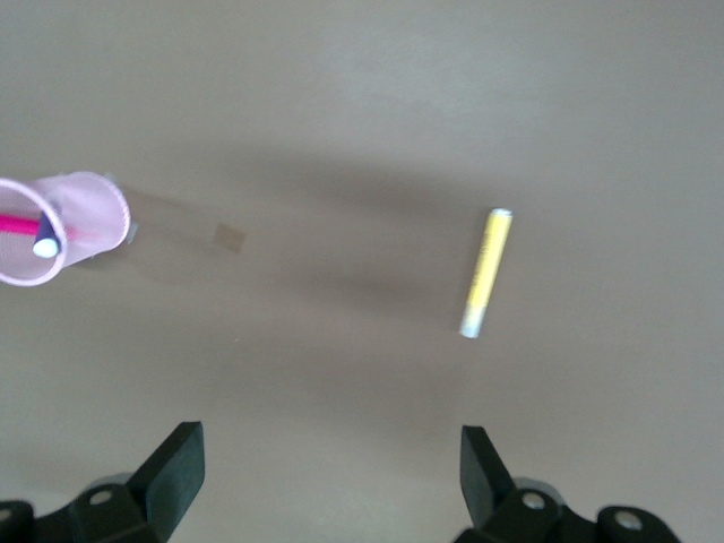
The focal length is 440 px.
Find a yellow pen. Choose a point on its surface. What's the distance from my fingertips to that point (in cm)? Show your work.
Where the fingertips would meet: at (336, 432), depth ~ 16.4 cm
Yellow pen: at (499, 220), depth ~ 41.0 cm
Ahead = object depth - fingertip depth = 41.0 - 16.4 = 24.6 cm
Right of the fingertips ~ 13.7 cm
Down from the fingertips ~ -11.0 cm
Straight-line distance = sqrt(ahead**2 + right**2 + down**2) = sqrt(24.6**2 + 13.7**2 + (-11.0)**2) = 30.2 cm
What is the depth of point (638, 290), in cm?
43.1
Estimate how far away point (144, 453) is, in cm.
54.5
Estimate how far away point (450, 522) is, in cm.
54.3
